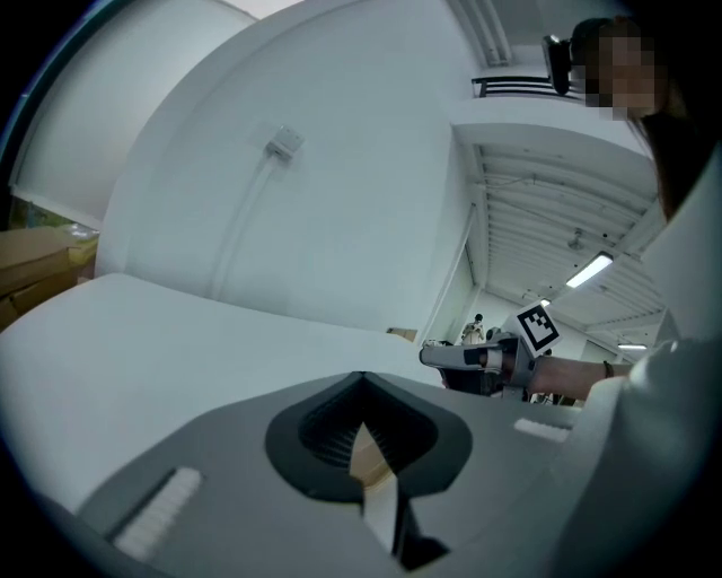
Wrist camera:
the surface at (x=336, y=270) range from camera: 28 inches
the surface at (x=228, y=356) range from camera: 10 inches
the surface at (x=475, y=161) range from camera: 50 inches
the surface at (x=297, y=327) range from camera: 19 inches
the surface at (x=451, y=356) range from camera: 8 inches
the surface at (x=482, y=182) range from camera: 59 inches
